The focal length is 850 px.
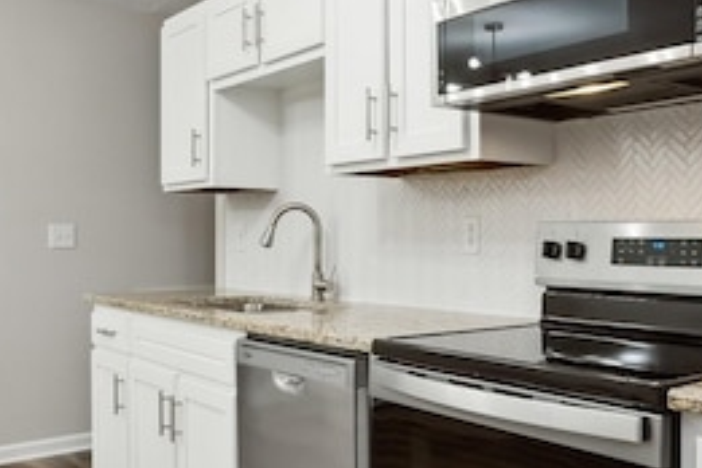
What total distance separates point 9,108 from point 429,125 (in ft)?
9.60

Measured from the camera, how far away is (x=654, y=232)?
1956 millimetres

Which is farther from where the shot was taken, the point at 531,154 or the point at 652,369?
the point at 531,154

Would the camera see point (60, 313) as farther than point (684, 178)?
Yes

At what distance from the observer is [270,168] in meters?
3.57

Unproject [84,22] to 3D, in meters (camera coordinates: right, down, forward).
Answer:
(-1.39, -1.12, 4.72)

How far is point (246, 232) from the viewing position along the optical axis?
153 inches

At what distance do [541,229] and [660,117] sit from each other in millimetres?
427

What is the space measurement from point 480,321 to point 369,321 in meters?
0.31

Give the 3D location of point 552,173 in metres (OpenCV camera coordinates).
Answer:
(0.57, -0.17, 2.34)

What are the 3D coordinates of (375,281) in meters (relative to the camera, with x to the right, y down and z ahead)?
(0.10, 0.17, 3.04)

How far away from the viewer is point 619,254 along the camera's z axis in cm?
203

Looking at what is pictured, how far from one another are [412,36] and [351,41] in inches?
11.6

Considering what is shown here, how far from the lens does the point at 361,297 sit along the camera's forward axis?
3110mm

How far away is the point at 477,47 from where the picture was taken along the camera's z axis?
1966 mm

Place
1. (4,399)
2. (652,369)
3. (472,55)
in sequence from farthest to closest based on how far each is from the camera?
(4,399)
(472,55)
(652,369)

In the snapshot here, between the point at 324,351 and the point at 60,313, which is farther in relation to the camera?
the point at 60,313

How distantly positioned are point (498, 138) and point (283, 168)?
59.6 inches

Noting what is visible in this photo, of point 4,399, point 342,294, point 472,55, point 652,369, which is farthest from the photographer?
point 4,399

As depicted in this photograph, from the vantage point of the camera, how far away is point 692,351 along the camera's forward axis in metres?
1.77

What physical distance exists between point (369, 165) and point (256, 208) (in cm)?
134

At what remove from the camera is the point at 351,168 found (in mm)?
2621

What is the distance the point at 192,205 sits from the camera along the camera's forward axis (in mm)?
5112
